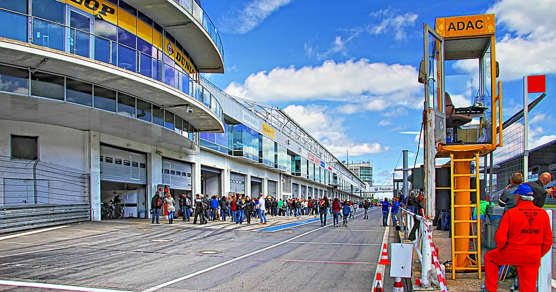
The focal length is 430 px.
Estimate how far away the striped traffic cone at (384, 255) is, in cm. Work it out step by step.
Endpoints: (383, 243), (387, 264)
True size ≈ 36.3 cm
Apparent size = √((387 − 383)² + (264 − 243)²) = 21 px
Depth = focal length × true size / apparent size = 430 × 36.3 / 21 = 743.3 cm
